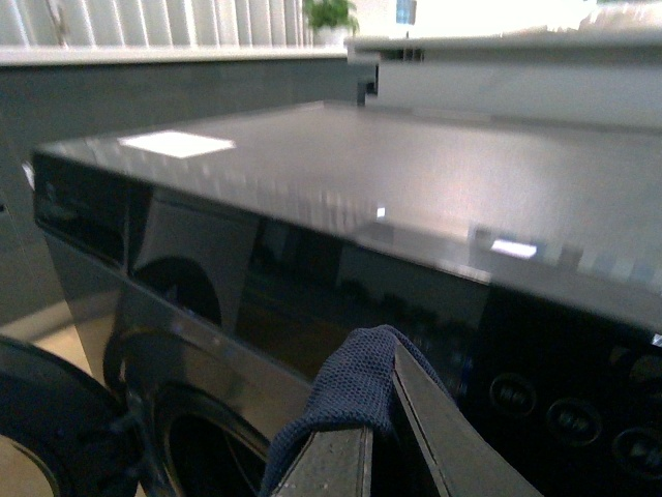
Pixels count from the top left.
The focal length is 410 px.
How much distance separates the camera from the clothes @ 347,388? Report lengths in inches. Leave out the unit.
3.1
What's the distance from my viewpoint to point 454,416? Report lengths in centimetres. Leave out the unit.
7.2
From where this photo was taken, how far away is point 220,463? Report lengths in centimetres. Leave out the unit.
6.6
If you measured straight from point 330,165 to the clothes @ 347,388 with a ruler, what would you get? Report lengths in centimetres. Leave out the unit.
30.2
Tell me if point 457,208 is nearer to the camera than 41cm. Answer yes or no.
yes
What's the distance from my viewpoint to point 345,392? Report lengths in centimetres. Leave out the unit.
7.6
